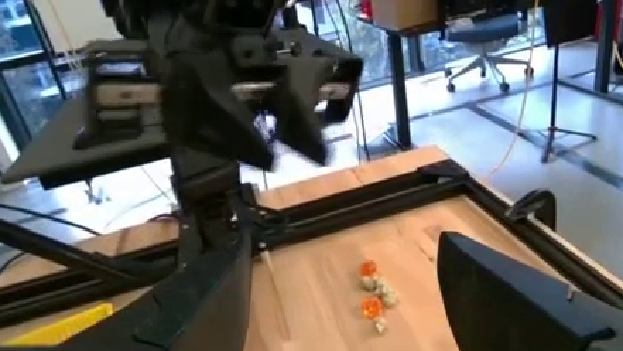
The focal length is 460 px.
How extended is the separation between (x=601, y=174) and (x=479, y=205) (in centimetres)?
190.7

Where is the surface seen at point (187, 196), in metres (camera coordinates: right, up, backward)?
(-0.157, -0.026, -0.576)

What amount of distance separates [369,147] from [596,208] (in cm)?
128.8

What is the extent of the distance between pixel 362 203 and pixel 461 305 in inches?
23.64

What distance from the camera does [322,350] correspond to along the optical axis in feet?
1.548

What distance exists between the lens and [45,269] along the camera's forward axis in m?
0.673

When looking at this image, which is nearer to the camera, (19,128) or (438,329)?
(438,329)

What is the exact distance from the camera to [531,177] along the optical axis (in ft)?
7.387

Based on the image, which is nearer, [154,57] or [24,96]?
[154,57]

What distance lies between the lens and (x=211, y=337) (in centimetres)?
7.5

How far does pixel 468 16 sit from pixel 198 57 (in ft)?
7.055

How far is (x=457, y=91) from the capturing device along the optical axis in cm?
345.1

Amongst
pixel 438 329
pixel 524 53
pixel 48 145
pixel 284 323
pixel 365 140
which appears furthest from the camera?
pixel 524 53

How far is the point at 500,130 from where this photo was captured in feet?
9.090

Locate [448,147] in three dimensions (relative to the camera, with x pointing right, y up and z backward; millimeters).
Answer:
(803, 162, -2681)

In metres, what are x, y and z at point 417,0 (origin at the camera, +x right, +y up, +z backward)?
(0.503, 0.829, -2.160)

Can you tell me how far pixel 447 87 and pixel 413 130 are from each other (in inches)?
29.28

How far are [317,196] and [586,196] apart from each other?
5.866 ft

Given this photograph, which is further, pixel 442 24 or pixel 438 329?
pixel 442 24

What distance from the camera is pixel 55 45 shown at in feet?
8.865

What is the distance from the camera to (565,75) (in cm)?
333.3

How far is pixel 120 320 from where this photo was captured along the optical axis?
6.5 centimetres

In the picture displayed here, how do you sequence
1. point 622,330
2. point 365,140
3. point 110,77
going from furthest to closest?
point 365,140
point 110,77
point 622,330
